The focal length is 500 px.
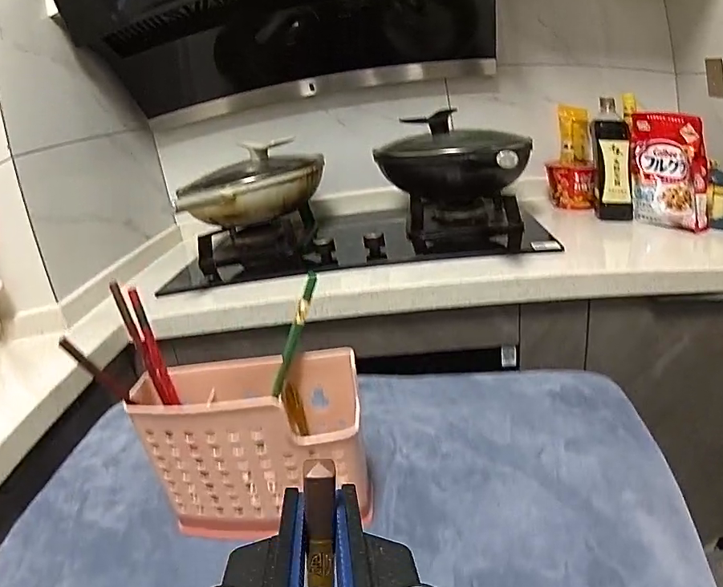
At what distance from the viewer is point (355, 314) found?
77.9 cm

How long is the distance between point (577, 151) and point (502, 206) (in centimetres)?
38.4

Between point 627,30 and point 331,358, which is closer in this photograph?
point 331,358

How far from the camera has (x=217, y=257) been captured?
1032 mm

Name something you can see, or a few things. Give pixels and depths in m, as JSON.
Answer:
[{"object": "pink perforated holder", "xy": [239, 460], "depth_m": 0.368}, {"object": "blue mat", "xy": [520, 484], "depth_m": 0.422}]

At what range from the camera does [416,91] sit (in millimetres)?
1198

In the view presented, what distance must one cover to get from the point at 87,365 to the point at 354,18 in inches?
38.45

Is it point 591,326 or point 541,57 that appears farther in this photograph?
point 541,57

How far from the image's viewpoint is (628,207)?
96.5 cm

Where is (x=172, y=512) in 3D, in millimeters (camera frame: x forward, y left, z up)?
(436, 189, -214)

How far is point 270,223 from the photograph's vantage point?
42.12 inches

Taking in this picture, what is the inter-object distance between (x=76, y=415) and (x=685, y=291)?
1.002 meters

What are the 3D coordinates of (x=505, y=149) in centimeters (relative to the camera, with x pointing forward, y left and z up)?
(85.4, -26.1, 26.7)

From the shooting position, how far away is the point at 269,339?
81.4 cm

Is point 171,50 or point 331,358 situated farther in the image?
point 171,50

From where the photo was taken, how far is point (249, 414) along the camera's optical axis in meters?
0.349

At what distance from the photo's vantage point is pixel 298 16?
0.999 metres

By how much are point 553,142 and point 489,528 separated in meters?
1.102
